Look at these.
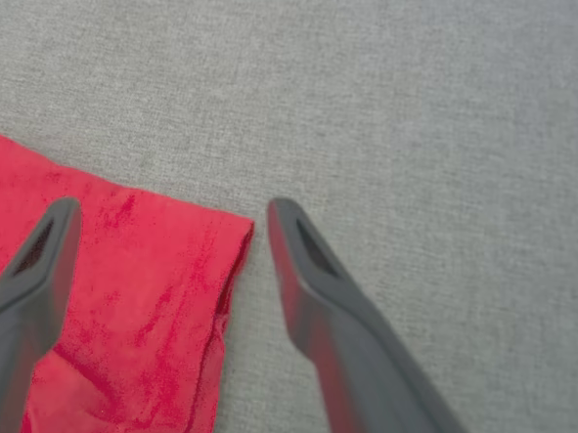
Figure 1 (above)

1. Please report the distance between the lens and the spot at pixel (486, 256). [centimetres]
21.5
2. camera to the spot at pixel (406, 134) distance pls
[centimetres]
23.2
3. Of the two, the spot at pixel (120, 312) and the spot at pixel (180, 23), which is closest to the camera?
spot at pixel (120, 312)
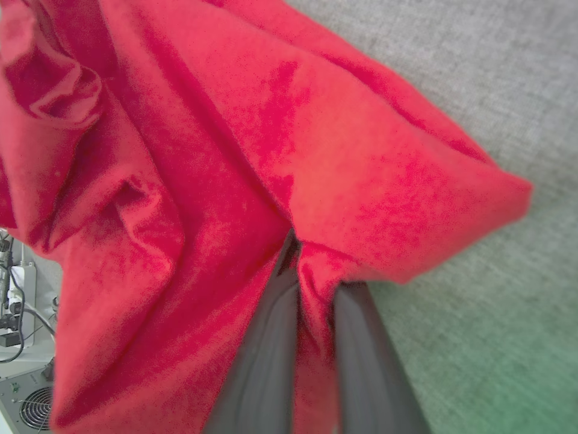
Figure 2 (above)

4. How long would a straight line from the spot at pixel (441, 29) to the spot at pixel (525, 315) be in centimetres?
8.7
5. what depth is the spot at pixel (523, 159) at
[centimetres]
7.4
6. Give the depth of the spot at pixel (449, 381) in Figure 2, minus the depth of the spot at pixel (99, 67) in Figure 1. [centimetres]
-14.8
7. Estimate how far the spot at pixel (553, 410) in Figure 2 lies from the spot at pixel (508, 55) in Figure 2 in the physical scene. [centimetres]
9.9
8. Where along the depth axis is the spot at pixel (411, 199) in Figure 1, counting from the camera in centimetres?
22.1
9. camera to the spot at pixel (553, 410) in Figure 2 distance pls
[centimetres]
7.0
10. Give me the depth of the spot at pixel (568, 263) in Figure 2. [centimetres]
6.9
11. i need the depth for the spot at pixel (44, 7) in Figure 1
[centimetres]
24.4
